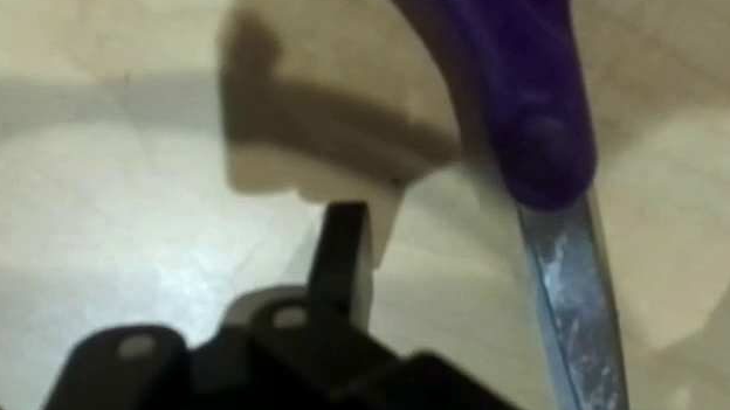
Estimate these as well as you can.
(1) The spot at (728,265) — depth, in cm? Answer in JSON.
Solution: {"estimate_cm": 17.4}
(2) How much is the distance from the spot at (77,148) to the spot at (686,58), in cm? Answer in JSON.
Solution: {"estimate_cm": 11.5}
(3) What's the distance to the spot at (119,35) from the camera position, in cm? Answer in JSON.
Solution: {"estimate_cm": 15.6}
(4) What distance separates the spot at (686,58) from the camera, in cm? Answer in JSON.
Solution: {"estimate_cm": 15.8}
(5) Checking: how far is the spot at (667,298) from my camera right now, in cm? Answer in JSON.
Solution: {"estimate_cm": 17.6}
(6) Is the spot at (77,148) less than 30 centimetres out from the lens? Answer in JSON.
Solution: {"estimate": true}
